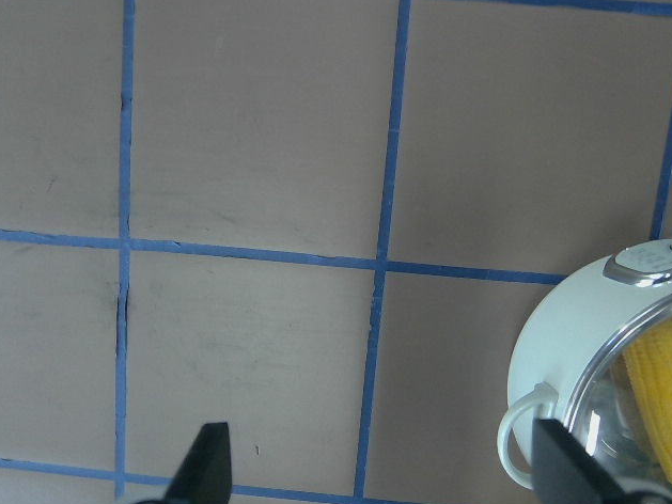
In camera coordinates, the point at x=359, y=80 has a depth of 17.0 inches.
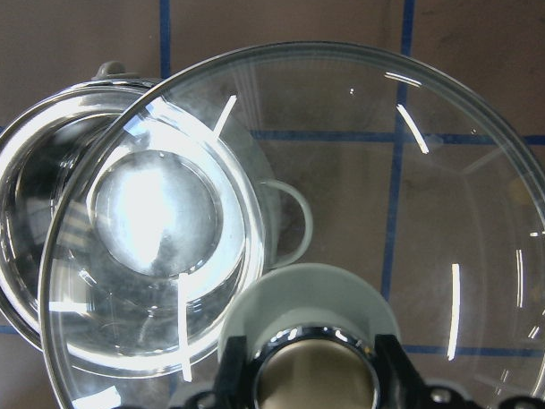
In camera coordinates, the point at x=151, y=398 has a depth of 9.1 inches.
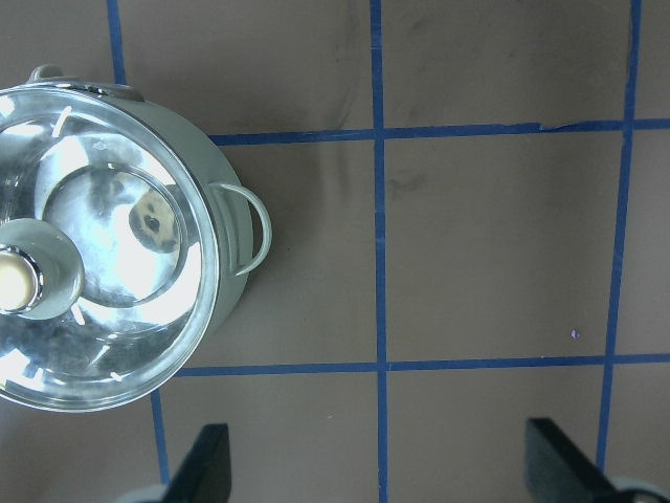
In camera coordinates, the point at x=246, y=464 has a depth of 21.0 inches.
